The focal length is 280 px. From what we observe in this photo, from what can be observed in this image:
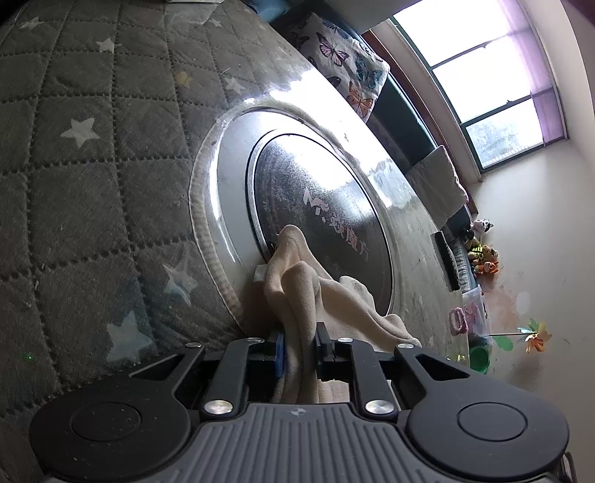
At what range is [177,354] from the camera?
0.088m

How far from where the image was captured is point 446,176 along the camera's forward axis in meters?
1.802

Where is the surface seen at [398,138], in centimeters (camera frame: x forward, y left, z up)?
(172.1, -69.9, 85.9)

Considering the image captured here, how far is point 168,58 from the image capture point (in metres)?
0.176

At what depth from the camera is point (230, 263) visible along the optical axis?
0.567ft

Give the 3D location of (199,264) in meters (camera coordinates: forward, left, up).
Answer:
(0.153, 0.057, -0.002)

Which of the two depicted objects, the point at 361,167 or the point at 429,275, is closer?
the point at 361,167

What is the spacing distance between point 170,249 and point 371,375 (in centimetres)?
12.0

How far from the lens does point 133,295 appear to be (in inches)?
4.67

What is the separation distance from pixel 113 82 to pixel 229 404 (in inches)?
8.26

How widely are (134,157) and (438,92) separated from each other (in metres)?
2.720

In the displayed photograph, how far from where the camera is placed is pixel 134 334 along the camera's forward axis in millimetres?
113

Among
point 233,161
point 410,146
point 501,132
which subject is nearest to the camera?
point 233,161

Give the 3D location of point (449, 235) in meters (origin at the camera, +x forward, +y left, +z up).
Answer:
(2.231, -1.352, 0.230)

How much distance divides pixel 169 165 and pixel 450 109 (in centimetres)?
281.1

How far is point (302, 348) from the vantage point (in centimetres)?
13.5

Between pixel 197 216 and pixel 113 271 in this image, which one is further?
pixel 197 216

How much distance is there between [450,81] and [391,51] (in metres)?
0.696

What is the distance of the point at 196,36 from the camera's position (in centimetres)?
21.3

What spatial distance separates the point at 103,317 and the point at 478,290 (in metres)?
2.228

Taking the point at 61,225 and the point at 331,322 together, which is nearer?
the point at 61,225

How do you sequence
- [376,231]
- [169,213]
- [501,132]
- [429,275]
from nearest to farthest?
[169,213], [376,231], [429,275], [501,132]

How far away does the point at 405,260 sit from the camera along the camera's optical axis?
414 millimetres
